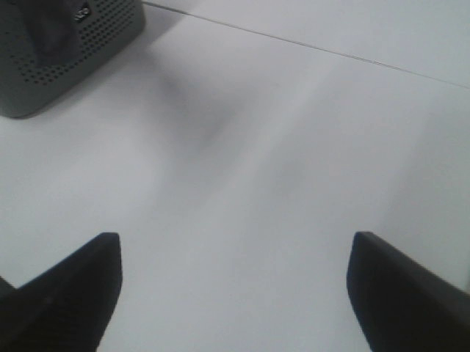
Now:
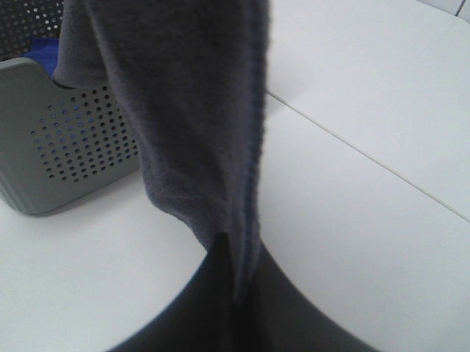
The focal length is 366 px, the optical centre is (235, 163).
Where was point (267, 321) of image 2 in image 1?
on the gripper
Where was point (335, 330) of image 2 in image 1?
on the gripper
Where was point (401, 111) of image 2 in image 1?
out of view
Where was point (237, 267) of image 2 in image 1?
on the gripper
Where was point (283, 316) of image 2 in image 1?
on the gripper
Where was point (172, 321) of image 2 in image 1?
on the gripper
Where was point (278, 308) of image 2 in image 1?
on the gripper
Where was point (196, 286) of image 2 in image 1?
on the gripper
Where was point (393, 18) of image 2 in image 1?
out of view
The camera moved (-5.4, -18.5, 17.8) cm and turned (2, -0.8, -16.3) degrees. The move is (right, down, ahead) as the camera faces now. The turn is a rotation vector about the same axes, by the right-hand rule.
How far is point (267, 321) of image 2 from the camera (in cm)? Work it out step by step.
In image 1: it moves with the camera, so can't triangulate
Depth ≈ 7.0 cm
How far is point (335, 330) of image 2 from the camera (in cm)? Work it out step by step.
In image 1: it moves with the camera, so can't triangulate
Depth ≈ 6.7 cm
